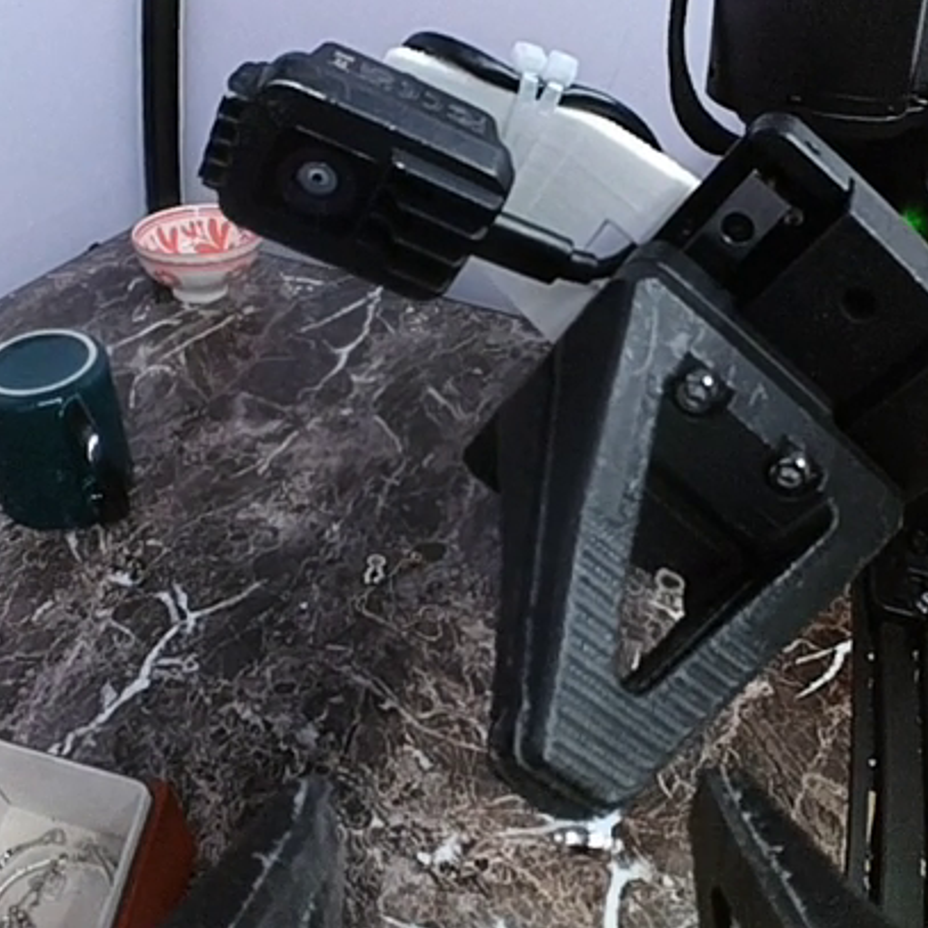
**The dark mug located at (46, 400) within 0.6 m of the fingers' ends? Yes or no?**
yes

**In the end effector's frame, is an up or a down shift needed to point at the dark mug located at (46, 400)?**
down

